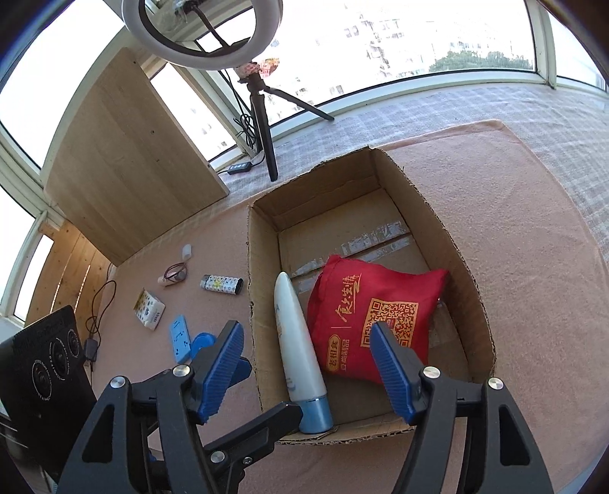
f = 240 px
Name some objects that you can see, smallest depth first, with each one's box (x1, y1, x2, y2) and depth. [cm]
1. blue round cap: [295, 395, 333, 434], 15.8 cm
2. white tube: [274, 272, 333, 434], 16.9 cm
3. red fabric pouch: [307, 255, 448, 383], 18.2 cm
4. blue round cap: [191, 332, 216, 359], 28.0 cm
5. cardboard box: [249, 148, 495, 444], 28.1 cm
6. patterned lighter: [200, 275, 243, 295], 30.4 cm
7. black tripod: [239, 64, 334, 182], 30.7 cm
8. small white box: [134, 288, 165, 331], 35.1 cm
9. small white cap: [182, 244, 192, 261], 40.6 cm

